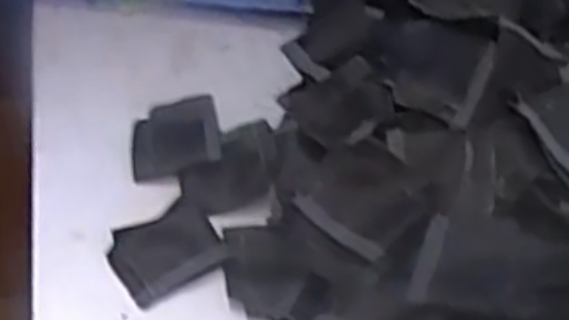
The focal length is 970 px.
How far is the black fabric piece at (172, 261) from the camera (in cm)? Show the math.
Endpoints: (116, 277), (212, 223)
Actual span ≈ 5.5 cm
Apparent span = sqrt((212 - 116)^2 + (277 - 223)^2) = 110 px
Depth = focal length * actual span / apparent span = 970 * 5.5 / 110 = 48.5 cm
